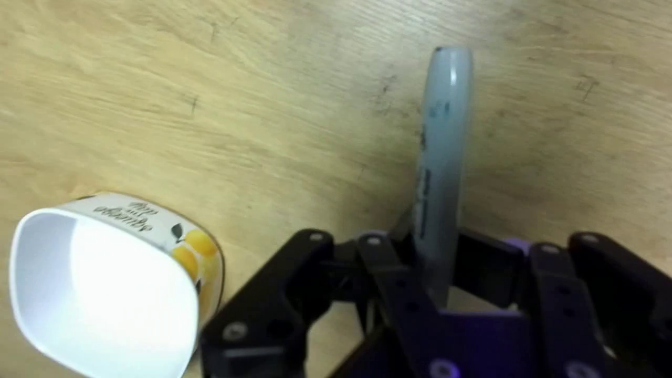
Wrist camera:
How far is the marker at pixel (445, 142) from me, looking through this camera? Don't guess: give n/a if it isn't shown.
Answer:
I'd say 12.8 cm.
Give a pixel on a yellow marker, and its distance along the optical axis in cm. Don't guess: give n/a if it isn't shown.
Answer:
n/a
